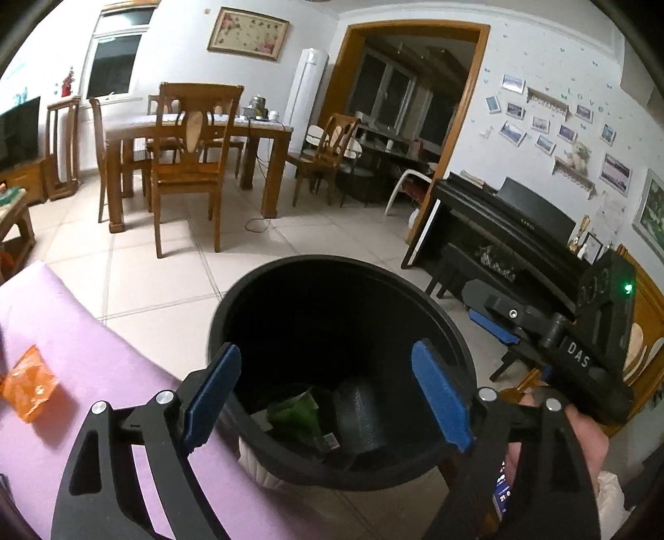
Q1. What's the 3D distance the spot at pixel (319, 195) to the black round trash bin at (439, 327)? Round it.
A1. 2.8 m

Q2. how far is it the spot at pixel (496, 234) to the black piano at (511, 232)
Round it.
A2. 0.1 m

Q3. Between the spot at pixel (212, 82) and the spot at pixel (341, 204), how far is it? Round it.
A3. 2.3 m

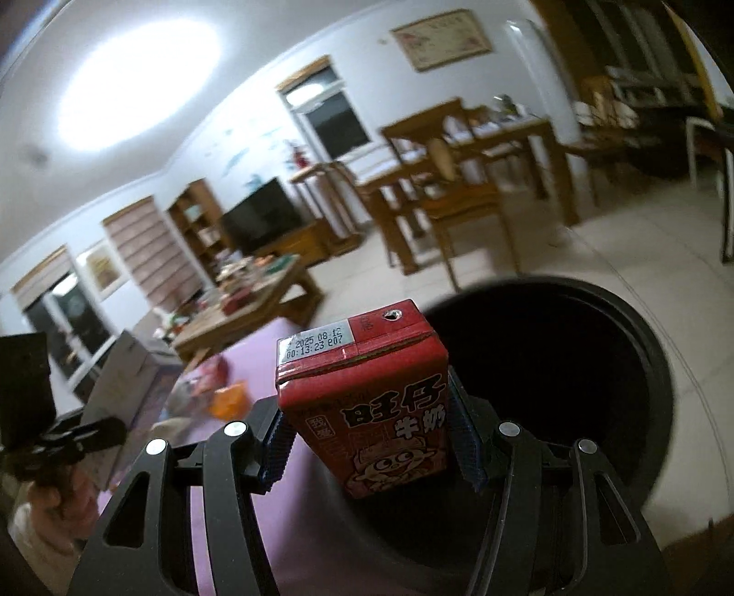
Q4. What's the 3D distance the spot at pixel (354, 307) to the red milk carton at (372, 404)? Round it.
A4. 2.0 m

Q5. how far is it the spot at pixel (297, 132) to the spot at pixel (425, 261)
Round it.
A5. 2.5 m

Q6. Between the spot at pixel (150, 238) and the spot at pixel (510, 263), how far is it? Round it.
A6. 4.4 m

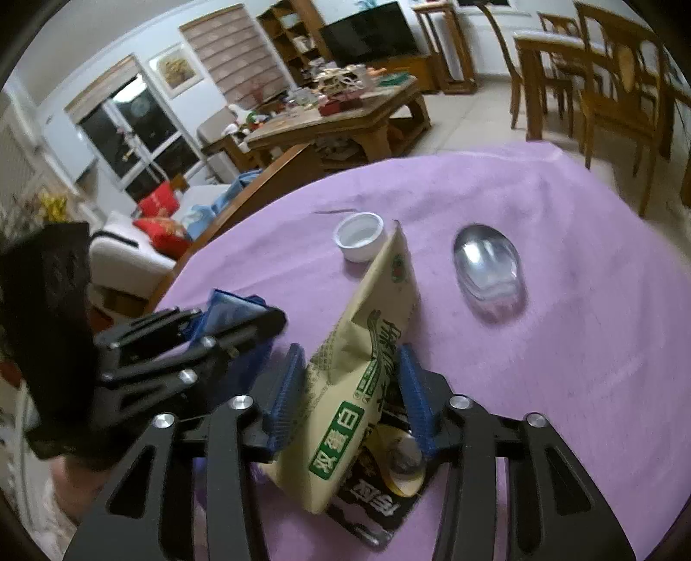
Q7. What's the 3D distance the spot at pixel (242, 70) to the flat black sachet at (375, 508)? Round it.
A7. 4.1 m

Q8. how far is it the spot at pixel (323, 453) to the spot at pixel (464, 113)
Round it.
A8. 2.5 m

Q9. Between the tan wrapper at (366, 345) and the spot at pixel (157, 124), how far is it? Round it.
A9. 3.5 m

